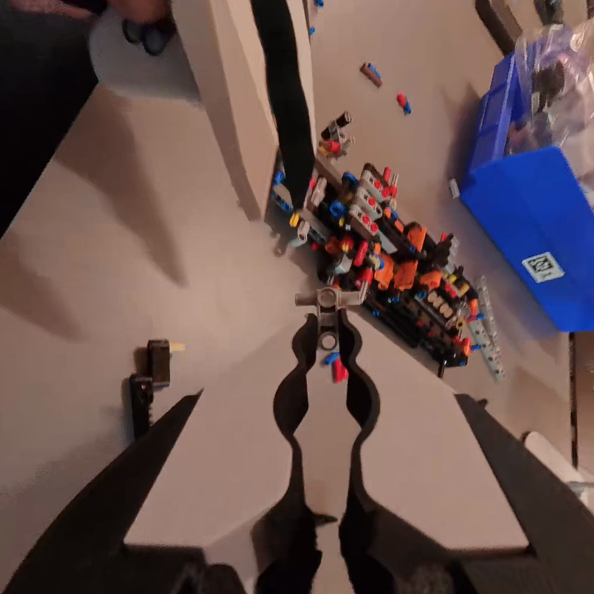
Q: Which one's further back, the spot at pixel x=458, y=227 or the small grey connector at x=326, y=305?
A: the spot at pixel x=458, y=227
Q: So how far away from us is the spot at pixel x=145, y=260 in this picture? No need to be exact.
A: around 22 centimeters
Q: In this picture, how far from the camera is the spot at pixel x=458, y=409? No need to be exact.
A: around 8 centimeters
